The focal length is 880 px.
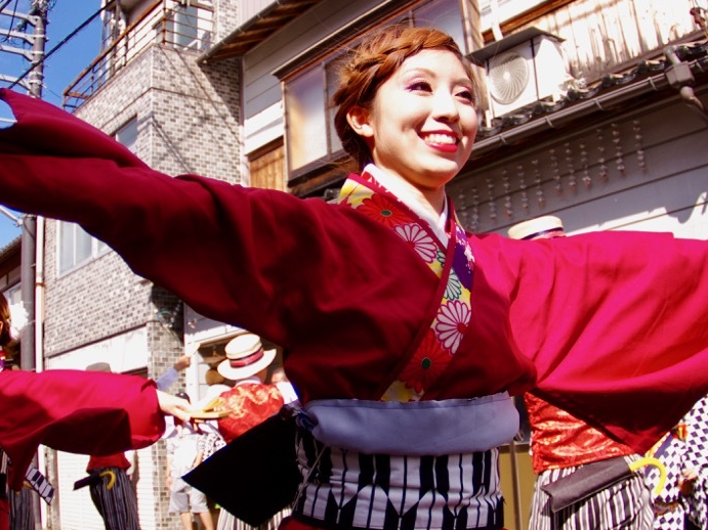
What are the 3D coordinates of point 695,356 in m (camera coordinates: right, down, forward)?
(0.99, 0.27, 2.56)

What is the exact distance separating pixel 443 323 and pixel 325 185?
10.4m

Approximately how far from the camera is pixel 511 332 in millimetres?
2299

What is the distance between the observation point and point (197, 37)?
1627 centimetres

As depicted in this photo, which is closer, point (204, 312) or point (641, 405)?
point (204, 312)

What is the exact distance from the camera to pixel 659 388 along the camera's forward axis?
2.49 m

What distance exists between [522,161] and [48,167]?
28.3 feet

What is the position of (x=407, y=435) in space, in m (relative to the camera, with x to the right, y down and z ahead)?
(0.12, 0.37, 1.94)

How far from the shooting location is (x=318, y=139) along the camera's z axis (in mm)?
13059

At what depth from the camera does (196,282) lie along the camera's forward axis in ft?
5.94

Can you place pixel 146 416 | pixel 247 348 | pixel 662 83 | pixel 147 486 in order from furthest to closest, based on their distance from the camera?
pixel 147 486 → pixel 662 83 → pixel 247 348 → pixel 146 416

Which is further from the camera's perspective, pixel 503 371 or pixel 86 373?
pixel 86 373

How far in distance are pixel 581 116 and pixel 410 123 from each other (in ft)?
22.2

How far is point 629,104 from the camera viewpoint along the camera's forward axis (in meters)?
8.55

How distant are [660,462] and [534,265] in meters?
3.19

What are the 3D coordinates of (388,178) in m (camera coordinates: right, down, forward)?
(0.09, -0.23, 2.32)

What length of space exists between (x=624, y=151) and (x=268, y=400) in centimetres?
532

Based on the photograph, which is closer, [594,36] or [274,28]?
[594,36]

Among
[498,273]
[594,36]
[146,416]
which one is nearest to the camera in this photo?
[498,273]

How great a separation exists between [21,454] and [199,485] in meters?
2.29

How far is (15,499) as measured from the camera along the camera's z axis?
854 cm

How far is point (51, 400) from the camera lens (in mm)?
4460

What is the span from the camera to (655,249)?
2642 mm
